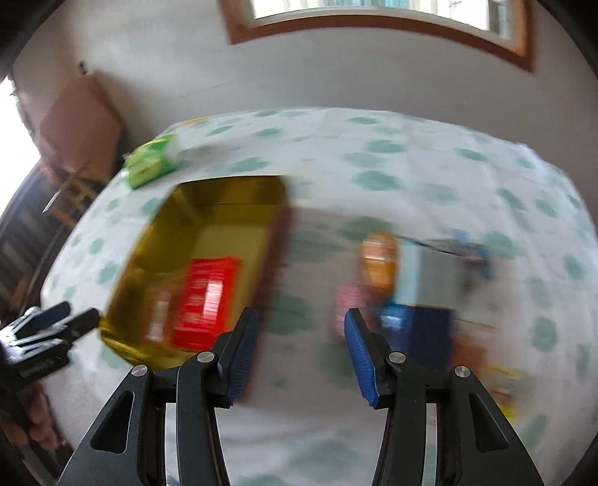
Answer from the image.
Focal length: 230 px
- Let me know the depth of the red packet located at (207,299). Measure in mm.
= 217
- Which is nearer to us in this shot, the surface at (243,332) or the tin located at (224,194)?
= surface at (243,332)
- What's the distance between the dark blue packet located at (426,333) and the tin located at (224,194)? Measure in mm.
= 283
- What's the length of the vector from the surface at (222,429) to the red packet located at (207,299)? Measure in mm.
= 131
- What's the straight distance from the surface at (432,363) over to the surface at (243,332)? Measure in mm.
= 144
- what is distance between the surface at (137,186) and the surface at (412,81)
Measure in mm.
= 1144
